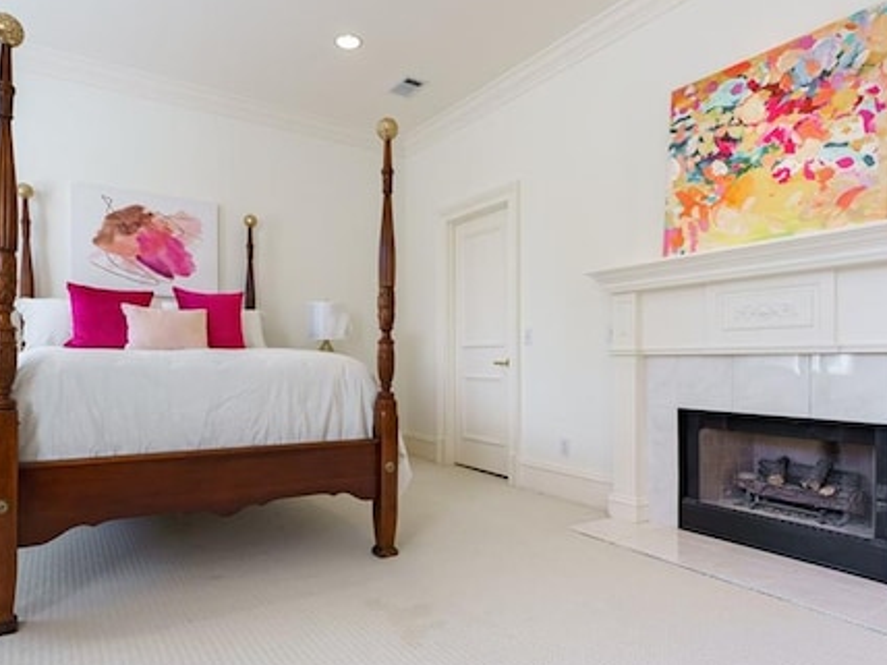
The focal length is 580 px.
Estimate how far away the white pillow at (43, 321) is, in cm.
338.5
